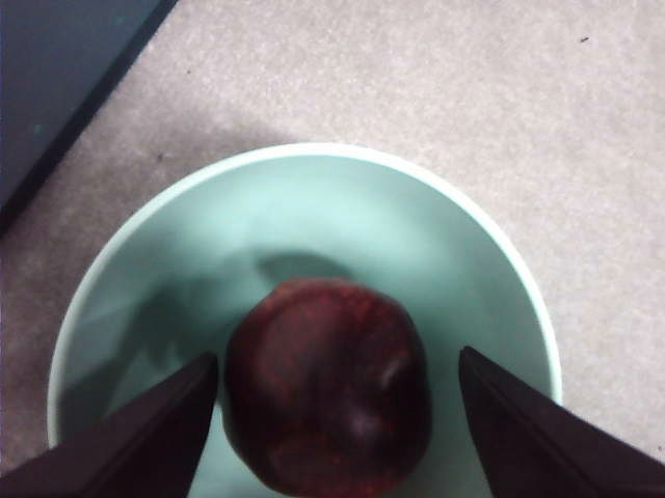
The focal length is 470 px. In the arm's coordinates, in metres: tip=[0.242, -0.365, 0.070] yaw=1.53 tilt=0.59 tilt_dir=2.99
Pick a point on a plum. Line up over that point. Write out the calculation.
Plum: pixel (327, 389)
Going straight down, the gripper lands at: (344, 362)
Error right in the image ≈ -0.005 m
Error up in the image ≈ -0.005 m
Image right, in the arm's axes = (cos(yaw), sin(yaw)) = (cos(1.53), sin(1.53)) = (0.041, 0.999)
Image up, in the arm's axes = (-sin(yaw), cos(yaw)) = (-0.999, 0.041)
Move = error right × image right + error up × image up = -0.005 × (0.041, 0.999) + (-0.005) × (-0.999, 0.041) = (0.005, -0.005) m
Goal = tip + move = (0.242, -0.365) + (0.005, -0.005) = (0.247, -0.370) m
Length of the move = √(0.005² + (-0.005)²) = 0.007 m
Lined up before the move (within 0.02 m)? 0.007 < 0.02, so yes
